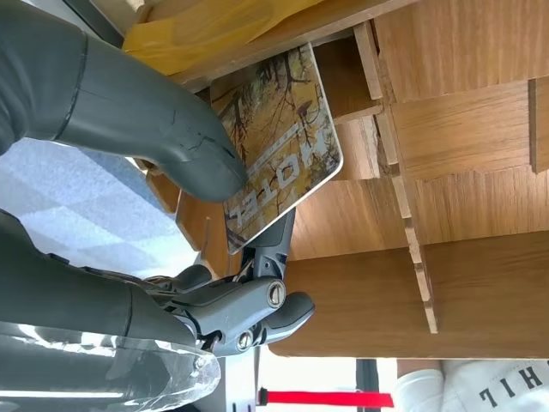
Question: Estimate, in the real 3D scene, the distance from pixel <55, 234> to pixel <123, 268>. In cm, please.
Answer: About 55.3 centimetres apart.

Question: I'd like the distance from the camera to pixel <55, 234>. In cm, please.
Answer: 217.0 centimetres or so.

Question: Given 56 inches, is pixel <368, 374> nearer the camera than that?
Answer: No.

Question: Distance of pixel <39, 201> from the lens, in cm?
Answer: About 186.0 centimetres.

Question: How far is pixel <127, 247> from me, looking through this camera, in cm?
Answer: About 230.5 centimetres from the camera.

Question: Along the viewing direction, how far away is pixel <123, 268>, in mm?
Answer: Roughly 2576 millimetres.

